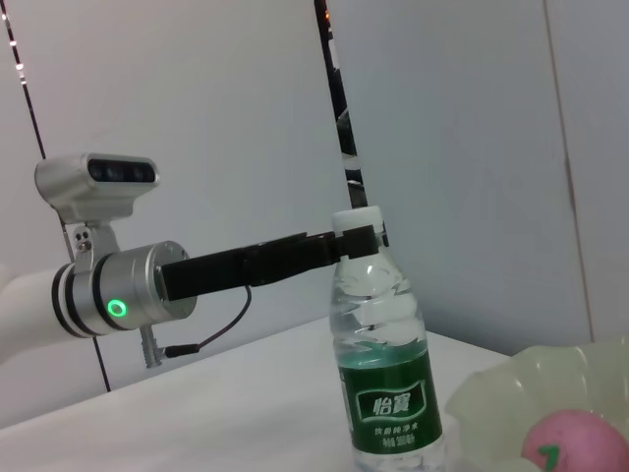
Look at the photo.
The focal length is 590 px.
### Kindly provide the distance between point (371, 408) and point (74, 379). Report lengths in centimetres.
Somewhere around 53.2 cm.

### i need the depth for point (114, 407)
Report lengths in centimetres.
Depth: 71.7 cm.

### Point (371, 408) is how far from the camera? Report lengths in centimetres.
Estimated at 36.7 cm.

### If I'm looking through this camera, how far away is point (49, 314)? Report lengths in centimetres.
Around 42.7 cm.

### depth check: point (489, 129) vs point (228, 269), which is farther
Point (489, 129), it's more distant.

